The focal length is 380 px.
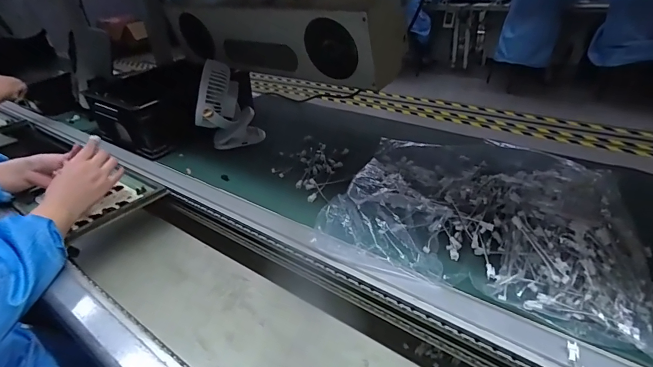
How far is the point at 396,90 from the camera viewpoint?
2843 millimetres

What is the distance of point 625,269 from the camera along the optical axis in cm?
43.3

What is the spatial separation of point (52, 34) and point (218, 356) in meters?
1.949

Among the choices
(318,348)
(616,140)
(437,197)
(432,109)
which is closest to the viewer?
(318,348)

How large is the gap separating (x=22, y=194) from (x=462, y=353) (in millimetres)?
808

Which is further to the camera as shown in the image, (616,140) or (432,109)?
(616,140)

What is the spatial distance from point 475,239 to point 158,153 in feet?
2.238

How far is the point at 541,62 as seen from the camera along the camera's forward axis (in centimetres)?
250.2

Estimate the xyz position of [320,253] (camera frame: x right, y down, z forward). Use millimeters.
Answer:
(-8, 98, 535)

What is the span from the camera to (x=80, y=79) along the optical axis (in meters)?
1.070

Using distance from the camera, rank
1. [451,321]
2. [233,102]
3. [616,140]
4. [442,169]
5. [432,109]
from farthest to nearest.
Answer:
[616,140], [432,109], [233,102], [442,169], [451,321]

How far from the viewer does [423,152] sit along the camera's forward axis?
70.5 cm

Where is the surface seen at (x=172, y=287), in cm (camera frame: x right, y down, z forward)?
(-26.3, 17.7, 64.7)

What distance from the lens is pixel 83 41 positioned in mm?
1041

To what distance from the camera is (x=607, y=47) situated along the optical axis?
7.517ft

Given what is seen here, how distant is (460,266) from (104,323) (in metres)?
0.451

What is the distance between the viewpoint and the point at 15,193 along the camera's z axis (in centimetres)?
71.1

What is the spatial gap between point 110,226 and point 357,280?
57.8cm

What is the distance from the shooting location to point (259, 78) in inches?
58.81

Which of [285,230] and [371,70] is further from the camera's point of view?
[371,70]

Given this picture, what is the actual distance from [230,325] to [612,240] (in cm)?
52.1

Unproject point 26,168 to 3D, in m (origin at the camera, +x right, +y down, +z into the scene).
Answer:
(-0.557, -0.028, 0.701)
